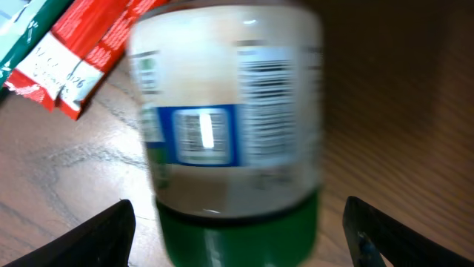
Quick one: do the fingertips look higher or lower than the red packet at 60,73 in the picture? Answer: lower
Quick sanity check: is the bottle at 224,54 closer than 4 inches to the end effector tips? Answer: yes
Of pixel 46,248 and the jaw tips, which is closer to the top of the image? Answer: the jaw tips
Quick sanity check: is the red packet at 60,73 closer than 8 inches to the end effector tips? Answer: yes
